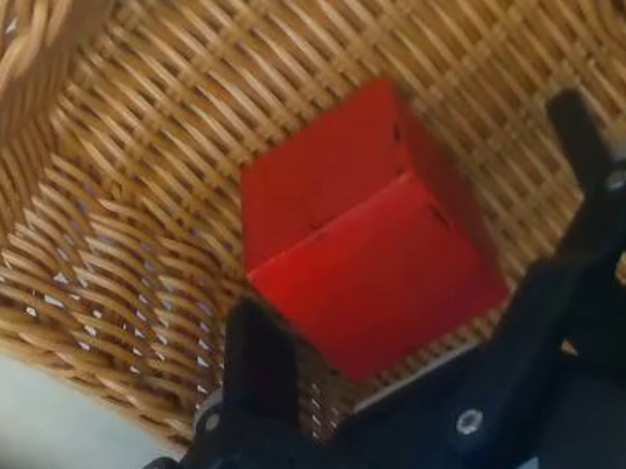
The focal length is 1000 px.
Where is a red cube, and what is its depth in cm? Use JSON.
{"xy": [369, 254], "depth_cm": 24.5}
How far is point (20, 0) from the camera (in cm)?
20.2
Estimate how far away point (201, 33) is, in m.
0.262
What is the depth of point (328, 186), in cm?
24.8
